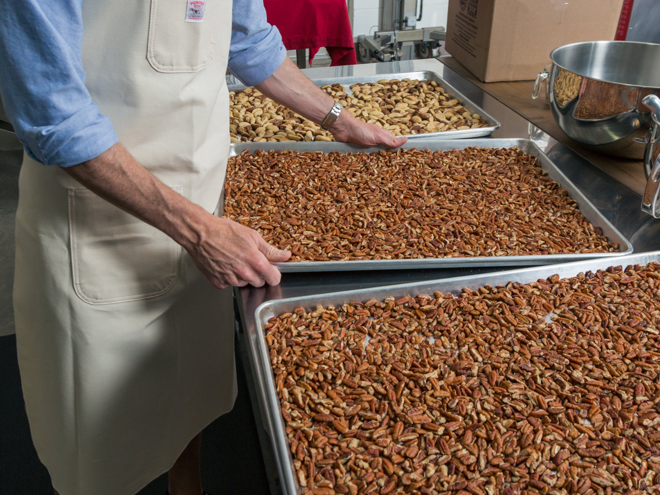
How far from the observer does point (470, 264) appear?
3.57 feet

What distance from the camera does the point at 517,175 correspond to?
1.42 metres

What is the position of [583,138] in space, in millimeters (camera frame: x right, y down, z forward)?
(682, -292, 1502)

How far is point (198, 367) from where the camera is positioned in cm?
128

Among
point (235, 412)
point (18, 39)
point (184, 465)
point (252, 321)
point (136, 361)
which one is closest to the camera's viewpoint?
point (18, 39)

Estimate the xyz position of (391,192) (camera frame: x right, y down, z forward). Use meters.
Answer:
(0.15, -0.13, 1.34)

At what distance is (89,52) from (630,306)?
102 cm

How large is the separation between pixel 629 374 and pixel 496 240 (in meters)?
0.37

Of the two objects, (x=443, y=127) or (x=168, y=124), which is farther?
(x=443, y=127)

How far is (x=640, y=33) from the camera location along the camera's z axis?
207cm

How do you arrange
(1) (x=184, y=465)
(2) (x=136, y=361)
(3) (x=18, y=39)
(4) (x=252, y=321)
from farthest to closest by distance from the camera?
(1) (x=184, y=465), (2) (x=136, y=361), (4) (x=252, y=321), (3) (x=18, y=39)

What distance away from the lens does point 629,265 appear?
111cm

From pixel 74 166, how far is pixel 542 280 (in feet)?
2.78

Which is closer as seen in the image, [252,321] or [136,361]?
[252,321]

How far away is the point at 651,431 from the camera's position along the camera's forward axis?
2.62ft

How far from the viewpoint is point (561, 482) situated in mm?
724

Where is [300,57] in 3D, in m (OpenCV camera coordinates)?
(-0.18, -1.14, 3.35)

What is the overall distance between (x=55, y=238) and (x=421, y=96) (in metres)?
1.34

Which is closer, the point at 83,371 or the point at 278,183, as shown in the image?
the point at 83,371

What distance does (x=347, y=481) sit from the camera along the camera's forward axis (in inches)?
28.4

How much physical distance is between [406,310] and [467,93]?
1248mm

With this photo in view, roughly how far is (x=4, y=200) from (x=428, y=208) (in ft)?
10.4

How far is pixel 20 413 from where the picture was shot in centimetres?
205
